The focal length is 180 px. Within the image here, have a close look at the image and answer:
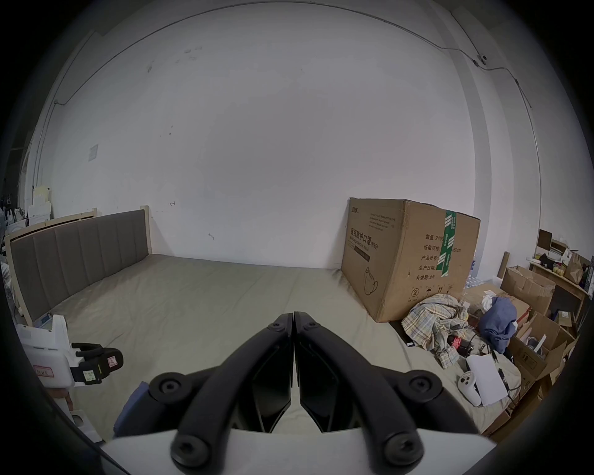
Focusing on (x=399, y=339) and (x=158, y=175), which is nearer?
(x=399, y=339)

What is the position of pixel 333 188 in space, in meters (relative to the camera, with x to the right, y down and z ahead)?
(0.234, -0.325, 1.101)

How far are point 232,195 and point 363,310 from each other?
3.335 feet

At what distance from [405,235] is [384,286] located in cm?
21.7

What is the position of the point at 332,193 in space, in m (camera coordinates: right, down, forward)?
(0.231, -0.290, 1.109)

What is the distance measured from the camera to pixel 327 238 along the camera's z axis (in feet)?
3.853

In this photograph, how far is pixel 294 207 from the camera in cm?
112.1

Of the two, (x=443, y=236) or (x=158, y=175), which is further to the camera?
(x=158, y=175)

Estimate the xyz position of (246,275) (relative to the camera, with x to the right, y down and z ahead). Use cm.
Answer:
(-29.2, 21.7, 97.4)

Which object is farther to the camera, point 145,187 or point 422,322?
point 145,187

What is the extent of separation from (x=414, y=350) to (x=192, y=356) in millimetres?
718

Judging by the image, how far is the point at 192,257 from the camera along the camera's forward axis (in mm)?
1167

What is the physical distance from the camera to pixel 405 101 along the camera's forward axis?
0.929 meters

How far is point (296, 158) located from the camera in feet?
3.446

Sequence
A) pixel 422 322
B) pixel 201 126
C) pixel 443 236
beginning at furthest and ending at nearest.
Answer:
pixel 201 126 > pixel 443 236 > pixel 422 322

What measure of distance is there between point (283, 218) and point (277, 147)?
463 mm

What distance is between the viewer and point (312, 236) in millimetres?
1167

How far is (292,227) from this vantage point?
3.767 ft

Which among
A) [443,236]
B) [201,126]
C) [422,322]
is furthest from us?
[201,126]

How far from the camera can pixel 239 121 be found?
974mm

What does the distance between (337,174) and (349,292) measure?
0.734 meters

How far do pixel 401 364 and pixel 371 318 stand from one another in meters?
0.265

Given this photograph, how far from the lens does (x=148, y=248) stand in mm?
1083
